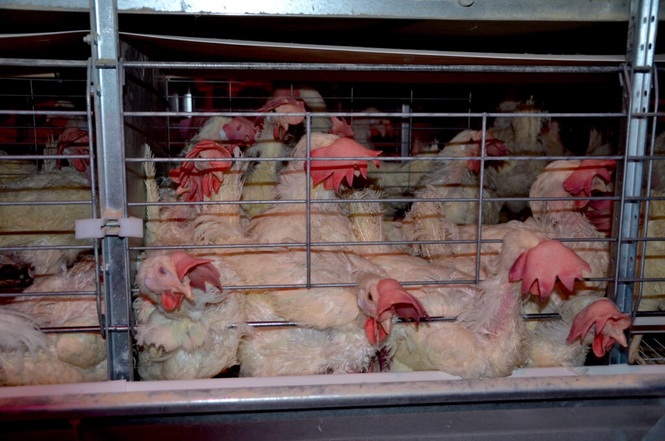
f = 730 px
the depth at the metal latch?
[1] 0.813m
[2] 7.491m
[3] 3.573m
[4] 1.704m
Answer: 1
Estimate the distance from the camera to the horizontal metal rail at (377,67).
[1] 0.835m
[2] 0.480m
Answer: 1
distance from camera to the vertical metal bar at (93,199)?
[1] 0.799m
[2] 0.451m
[3] 2.514m
[4] 1.418m
Answer: 1
Could you estimate how far pixel (520,348) is from the camera?
[1] 0.876m
[2] 0.415m
Answer: 1
So how far away from us is pixel (219,200) in this picture?
[1] 1.099m
[2] 1.987m
[3] 3.592m
[4] 0.608m
Answer: 1
